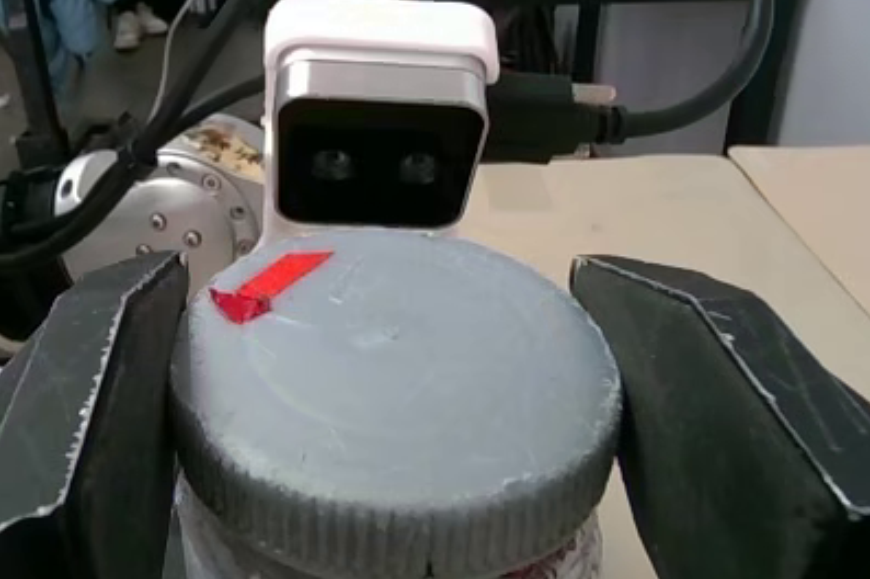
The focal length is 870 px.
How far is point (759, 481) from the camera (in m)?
0.07
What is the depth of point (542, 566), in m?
0.08
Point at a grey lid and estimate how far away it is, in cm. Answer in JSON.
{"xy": [404, 426], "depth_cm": 8.0}
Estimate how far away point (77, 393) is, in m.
0.07
